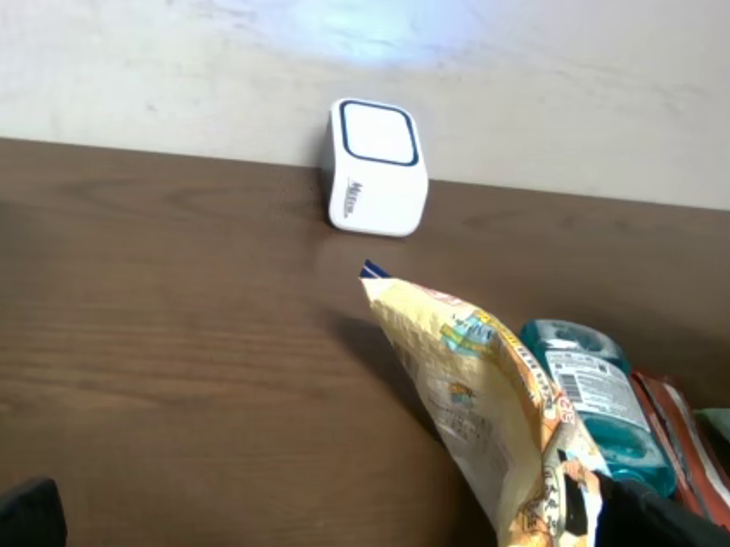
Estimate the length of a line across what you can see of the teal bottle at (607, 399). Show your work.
Physical size ≈ 13.2 cm
Edge pixels: (555, 320), (671, 494)
Apparent size = √((671 − 555)² + (494 − 320)²) = 209 px
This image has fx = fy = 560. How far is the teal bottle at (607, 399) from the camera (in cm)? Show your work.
Distance = focal length × physical size / apparent size = 560 × 13.2 / 209 = 35.4 cm
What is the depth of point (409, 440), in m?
0.328
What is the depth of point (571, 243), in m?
0.607
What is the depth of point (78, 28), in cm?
49.3
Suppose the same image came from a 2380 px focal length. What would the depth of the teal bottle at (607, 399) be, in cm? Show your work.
Distance = focal length × physical size / apparent size = 2380 × 13.2 / 209 = 150.3 cm
